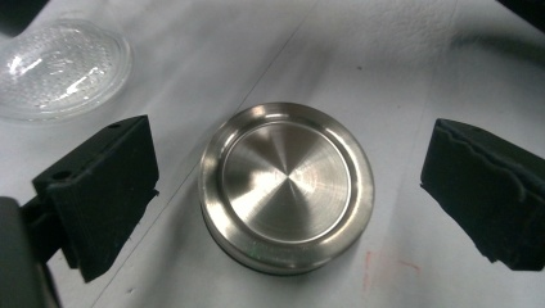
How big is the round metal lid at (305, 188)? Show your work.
True size ~ 7.0 cm
Edge pixels: (199, 188), (373, 188)
Apparent size = 373 - 199 = 174 px
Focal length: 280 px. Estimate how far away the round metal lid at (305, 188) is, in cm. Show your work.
Distance = focal length * true size / apparent size = 280 * 7.0 / 174 = 11.3 cm
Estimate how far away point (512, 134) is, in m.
0.16
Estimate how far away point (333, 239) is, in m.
0.10
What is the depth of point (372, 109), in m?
0.16
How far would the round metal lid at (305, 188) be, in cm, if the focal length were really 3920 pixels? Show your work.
Distance = focal length * true size / apparent size = 3920 * 7.0 / 174 = 157.7 cm
